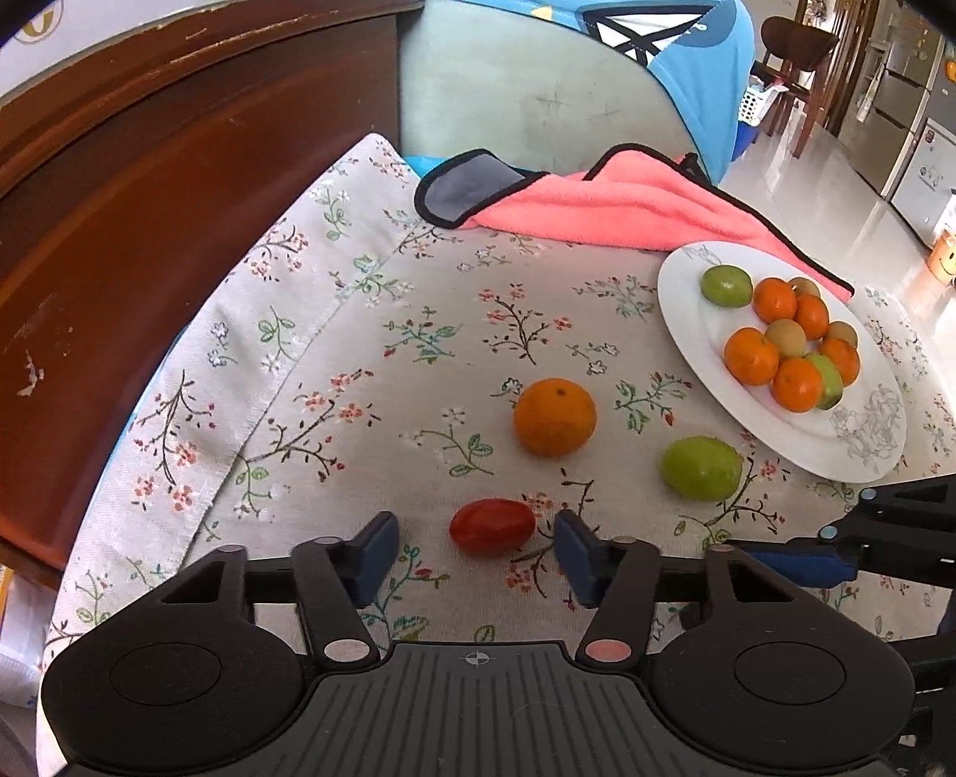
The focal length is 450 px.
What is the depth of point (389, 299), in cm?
24.5
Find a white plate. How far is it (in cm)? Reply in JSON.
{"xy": [854, 441], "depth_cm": 19.3}
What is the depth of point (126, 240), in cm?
13.6
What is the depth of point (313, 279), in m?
0.233
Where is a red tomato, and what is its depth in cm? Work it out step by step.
Position in the image: (486, 527)
Endpoints: (449, 526), (535, 526)
Size in pixels = 535 - 449 = 86 px
Actual size ~ 3.1 cm
Depth = focal length * actual size / size in pixels = 450 * 3.1 / 86 = 16.2 cm
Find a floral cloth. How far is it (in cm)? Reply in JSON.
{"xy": [363, 357], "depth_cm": 21.6}
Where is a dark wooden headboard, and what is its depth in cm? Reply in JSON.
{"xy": [150, 160], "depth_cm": 13.0}
